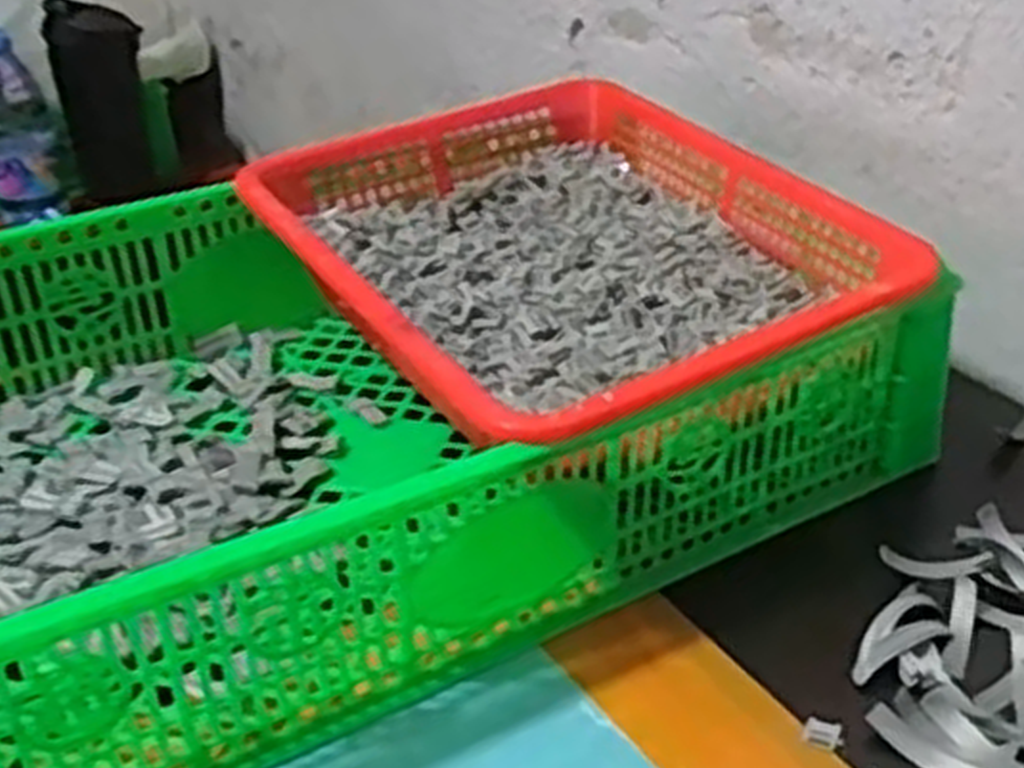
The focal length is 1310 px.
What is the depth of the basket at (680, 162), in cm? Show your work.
Endpoints: (237, 176), (940, 268)
Real size ≈ 34.5 cm
Size in pixels = sqrt((940 - 237)^2 + (268 - 176)^2) = 709 px
Depth = focal length * real size / size in pixels = 1310 * 34.5 / 709 = 63.7 cm
